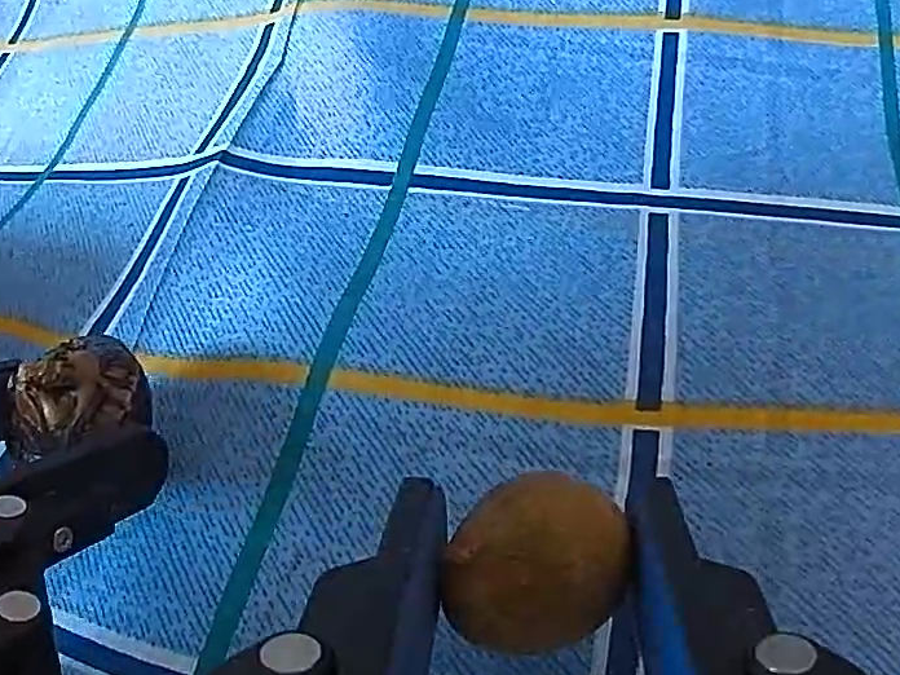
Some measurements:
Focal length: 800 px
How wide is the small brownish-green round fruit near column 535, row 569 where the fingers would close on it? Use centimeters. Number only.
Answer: 2.4
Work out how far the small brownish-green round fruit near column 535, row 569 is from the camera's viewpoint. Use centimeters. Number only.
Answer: 10.4
